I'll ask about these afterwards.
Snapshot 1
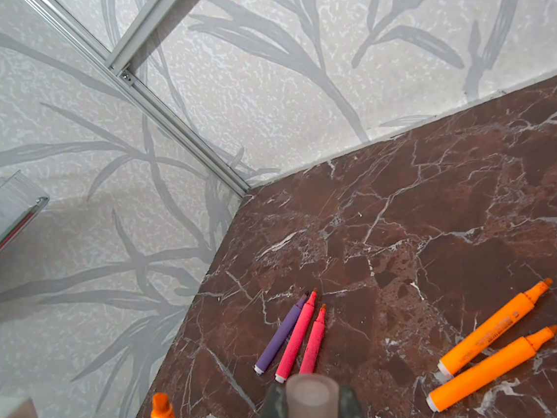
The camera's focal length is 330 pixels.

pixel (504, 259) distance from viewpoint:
32 centimetres
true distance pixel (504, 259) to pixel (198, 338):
52 centimetres
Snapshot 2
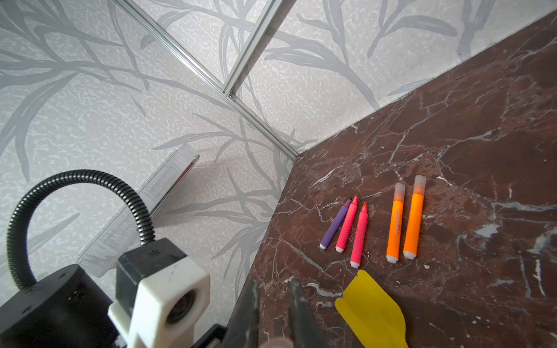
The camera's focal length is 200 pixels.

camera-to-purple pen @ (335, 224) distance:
42 centimetres
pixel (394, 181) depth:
38 centimetres
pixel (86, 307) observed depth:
15 centimetres
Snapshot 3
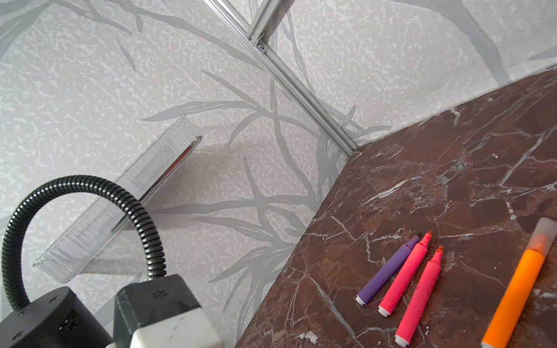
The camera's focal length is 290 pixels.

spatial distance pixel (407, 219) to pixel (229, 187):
42 centimetres
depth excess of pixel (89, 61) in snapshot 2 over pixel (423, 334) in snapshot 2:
36 centimetres
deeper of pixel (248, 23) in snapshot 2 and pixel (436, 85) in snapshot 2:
Pixel (248, 23) in snapshot 2
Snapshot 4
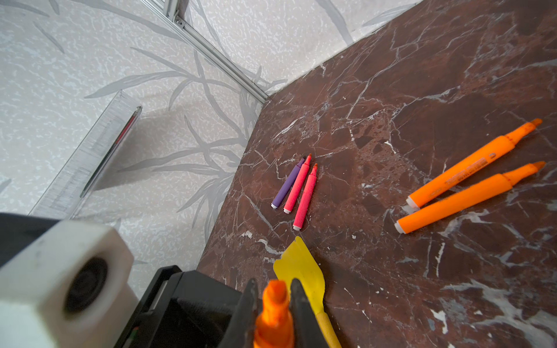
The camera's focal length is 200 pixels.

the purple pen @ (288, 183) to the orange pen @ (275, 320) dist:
35 centimetres
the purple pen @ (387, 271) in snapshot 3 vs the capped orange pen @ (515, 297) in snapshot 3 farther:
The purple pen
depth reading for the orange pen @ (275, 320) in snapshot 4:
7 centimetres
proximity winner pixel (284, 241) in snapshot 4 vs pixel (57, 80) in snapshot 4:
Pixel (284, 241) in snapshot 4
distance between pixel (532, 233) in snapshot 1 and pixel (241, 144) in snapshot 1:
63 centimetres
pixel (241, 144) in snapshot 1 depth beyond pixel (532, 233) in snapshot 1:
50 centimetres
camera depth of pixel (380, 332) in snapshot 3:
34 centimetres
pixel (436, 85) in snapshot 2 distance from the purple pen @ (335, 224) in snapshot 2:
37 centimetres
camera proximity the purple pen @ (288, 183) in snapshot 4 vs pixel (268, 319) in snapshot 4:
Pixel (268, 319) in snapshot 4
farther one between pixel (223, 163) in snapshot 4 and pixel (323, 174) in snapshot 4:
Pixel (223, 163) in snapshot 4
